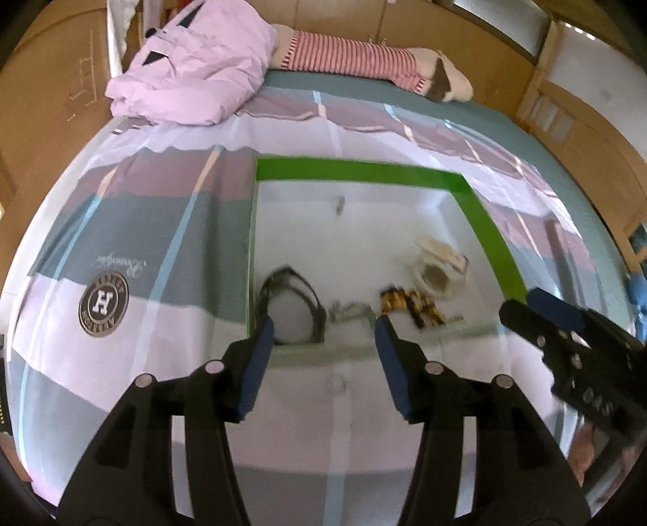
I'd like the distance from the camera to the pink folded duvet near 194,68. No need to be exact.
approximately 39 cm
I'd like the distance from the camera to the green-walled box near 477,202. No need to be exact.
approximately 28 cm
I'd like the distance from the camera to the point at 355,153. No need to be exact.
approximately 42 cm
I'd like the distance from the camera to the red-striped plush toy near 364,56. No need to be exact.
approximately 72 cm
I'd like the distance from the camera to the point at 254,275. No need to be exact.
approximately 25 cm
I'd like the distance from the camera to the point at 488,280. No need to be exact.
approximately 26 cm
